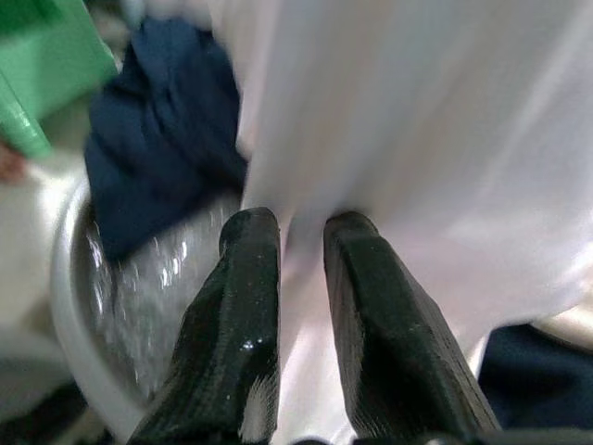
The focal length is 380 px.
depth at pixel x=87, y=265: 23.9 centimeters
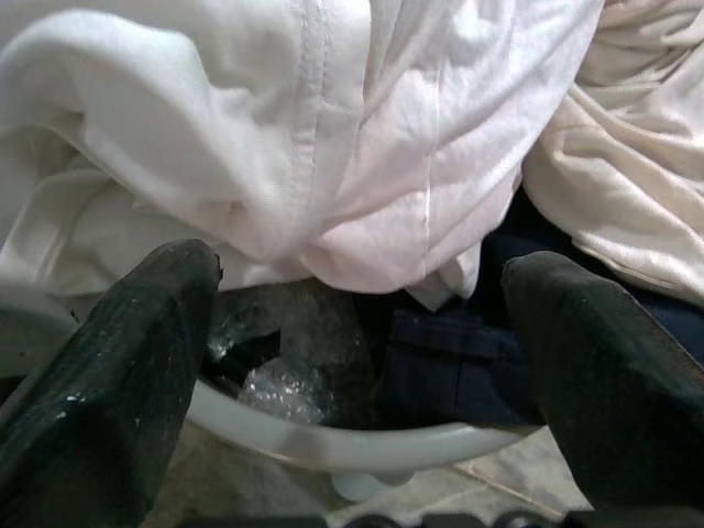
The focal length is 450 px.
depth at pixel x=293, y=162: 13.8 centimeters
